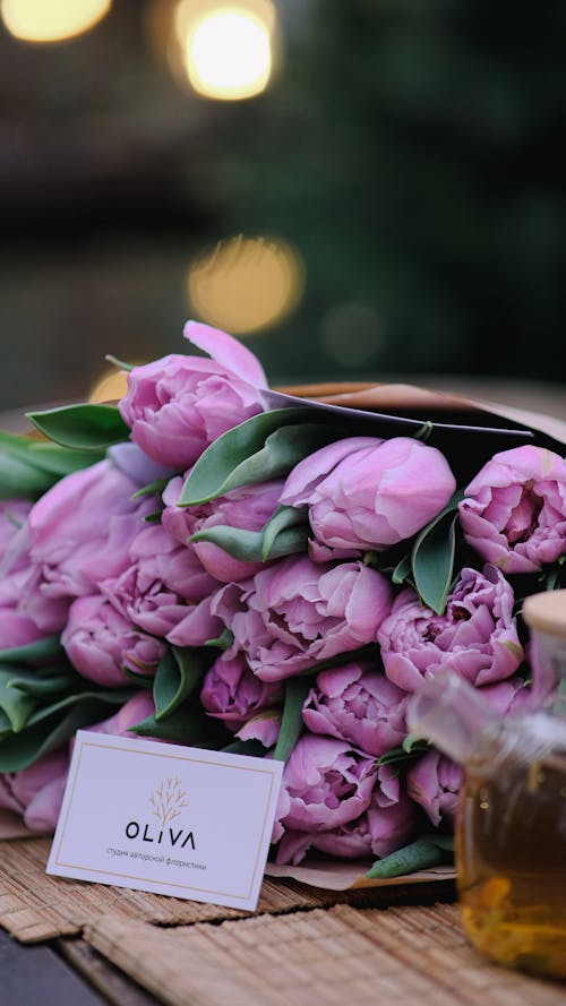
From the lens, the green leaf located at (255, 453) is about 75.4 centimeters away.
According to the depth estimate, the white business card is 74.8 centimeters from the camera.
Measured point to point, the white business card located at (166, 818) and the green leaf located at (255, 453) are 15.7 centimeters apart.
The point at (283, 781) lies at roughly 74.0 centimeters from the camera.
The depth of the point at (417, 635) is 71.1 centimeters.
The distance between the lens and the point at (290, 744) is 74.1 centimeters.
